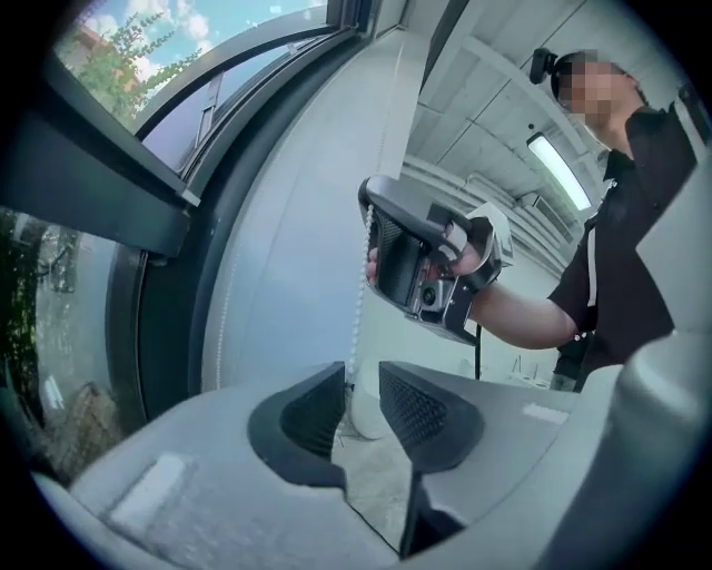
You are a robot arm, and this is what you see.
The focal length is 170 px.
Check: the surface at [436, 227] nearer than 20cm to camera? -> yes
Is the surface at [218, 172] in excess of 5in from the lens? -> yes
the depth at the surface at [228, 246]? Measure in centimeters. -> The surface at [228, 246] is at a depth of 22.8cm.
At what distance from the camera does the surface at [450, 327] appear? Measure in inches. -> Looking through the camera, the surface at [450, 327] is about 5.8in away.
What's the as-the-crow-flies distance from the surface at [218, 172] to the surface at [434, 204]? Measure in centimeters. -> The 3D distance between the surface at [218, 172] and the surface at [434, 204] comes to 30.1cm.
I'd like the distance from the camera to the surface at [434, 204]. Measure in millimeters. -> From where the picture was taken, the surface at [434, 204] is about 127mm away.
